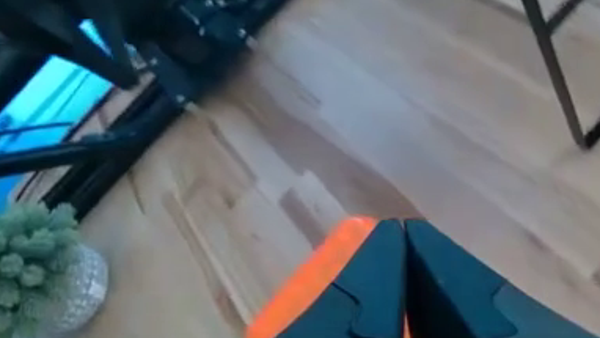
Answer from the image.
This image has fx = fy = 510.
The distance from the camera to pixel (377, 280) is 75 mm.
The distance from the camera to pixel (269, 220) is 492 mm.
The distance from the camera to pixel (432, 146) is 419 mm.
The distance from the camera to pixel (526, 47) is 404 mm.
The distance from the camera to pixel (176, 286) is 523 mm.
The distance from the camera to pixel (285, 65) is 586 mm.
